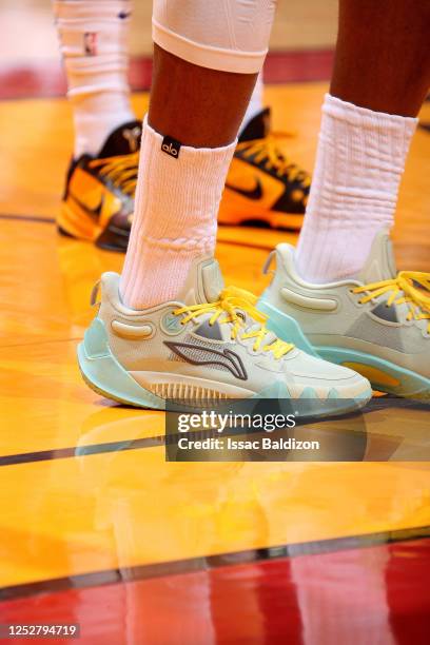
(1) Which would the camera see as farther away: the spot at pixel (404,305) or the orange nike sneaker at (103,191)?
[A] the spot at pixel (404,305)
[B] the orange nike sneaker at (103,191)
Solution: [B] the orange nike sneaker at (103,191)
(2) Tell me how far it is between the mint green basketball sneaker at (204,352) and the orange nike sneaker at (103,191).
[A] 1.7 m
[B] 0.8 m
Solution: [B] 0.8 m
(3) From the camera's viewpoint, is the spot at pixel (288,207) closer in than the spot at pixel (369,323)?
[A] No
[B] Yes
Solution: [A] No
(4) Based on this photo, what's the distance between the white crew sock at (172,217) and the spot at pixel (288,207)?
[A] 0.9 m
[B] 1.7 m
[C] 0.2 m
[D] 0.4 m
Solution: [A] 0.9 m
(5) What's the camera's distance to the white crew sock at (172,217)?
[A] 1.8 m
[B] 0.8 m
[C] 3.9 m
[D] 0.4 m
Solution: [A] 1.8 m
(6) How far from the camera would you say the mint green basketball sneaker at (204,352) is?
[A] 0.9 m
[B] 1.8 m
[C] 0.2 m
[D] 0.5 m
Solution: [B] 1.8 m
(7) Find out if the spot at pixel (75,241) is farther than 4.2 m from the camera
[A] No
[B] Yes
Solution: [A] No
